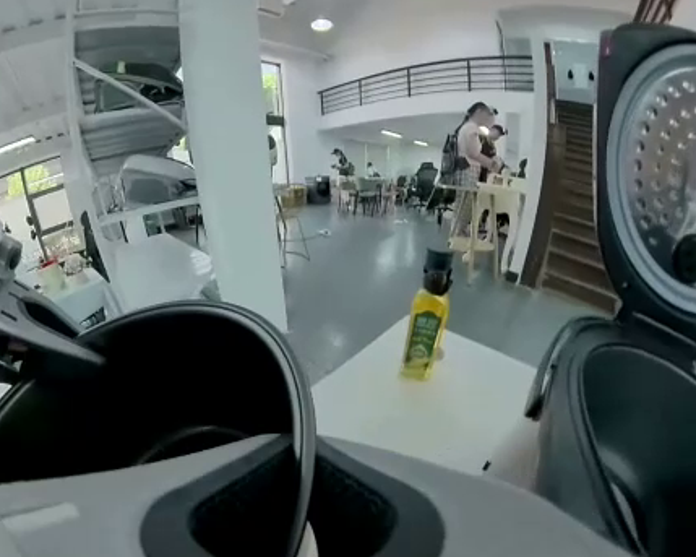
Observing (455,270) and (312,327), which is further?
(455,270)

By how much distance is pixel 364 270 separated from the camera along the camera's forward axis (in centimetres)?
222.9

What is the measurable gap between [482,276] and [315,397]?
85.63 inches

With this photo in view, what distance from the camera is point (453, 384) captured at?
0.367 meters

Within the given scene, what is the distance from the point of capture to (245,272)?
3.273ft

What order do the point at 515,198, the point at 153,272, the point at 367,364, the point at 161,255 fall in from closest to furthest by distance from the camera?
the point at 367,364 → the point at 153,272 → the point at 161,255 → the point at 515,198

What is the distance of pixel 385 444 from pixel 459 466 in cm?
9.8

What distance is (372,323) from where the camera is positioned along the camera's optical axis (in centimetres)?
148.4

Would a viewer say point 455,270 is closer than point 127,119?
No

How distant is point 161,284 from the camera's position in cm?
108.6

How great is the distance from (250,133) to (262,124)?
0.062m

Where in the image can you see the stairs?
[573, 213]

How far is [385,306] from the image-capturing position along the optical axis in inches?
65.88

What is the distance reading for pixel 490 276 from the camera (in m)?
2.104

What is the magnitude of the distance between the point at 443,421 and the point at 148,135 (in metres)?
1.765

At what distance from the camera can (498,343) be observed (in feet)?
4.306

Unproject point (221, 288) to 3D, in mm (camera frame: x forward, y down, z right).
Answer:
(1026, 34, -576)

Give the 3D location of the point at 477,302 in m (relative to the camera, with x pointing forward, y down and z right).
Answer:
(1.721, 0.156, 0.943)
